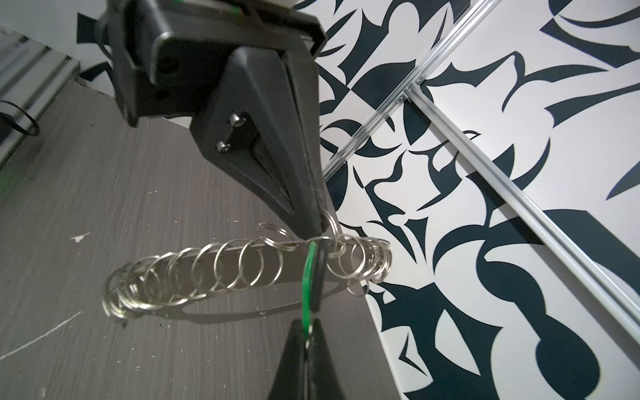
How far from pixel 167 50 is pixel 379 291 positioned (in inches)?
26.91

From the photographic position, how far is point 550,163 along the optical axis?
16.87 inches

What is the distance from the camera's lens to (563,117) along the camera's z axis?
42.8 cm

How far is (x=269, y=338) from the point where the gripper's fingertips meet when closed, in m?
0.357

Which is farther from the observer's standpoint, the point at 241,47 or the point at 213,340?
the point at 213,340

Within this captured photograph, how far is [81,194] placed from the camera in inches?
13.60

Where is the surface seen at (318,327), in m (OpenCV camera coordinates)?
(0.005, 0.044, 0.084)

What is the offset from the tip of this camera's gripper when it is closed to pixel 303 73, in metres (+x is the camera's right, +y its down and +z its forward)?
(0.000, -0.106, 0.009)

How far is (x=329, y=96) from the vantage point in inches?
26.66

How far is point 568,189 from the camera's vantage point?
1.328ft

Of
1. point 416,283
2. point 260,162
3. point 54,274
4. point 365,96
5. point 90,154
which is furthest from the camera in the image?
point 365,96

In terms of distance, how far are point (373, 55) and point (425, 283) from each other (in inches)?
22.91

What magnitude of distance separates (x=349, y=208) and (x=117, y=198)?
629 millimetres

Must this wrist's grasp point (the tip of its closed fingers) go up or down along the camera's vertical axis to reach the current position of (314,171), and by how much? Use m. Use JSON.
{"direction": "up", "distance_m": 0.065}

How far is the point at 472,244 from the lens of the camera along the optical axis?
50.0cm

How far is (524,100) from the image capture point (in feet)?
1.573

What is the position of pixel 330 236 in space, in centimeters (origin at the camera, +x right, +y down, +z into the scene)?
(1.3, 1.7, 11.6)

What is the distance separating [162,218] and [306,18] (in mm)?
399

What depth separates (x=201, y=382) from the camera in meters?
0.307

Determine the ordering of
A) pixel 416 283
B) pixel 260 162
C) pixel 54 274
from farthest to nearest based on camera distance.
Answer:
pixel 416 283 → pixel 54 274 → pixel 260 162

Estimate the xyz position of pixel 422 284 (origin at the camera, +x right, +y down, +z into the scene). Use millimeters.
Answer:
(293, 193, 559)

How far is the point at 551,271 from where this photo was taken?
1.317ft

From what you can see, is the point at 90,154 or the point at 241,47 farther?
the point at 90,154

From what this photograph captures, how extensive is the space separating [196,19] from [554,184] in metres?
0.610

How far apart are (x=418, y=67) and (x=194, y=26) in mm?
768

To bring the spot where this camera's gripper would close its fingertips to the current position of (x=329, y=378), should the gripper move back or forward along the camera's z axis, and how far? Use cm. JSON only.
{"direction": "back", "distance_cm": 3.4}

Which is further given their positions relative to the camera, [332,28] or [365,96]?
[365,96]
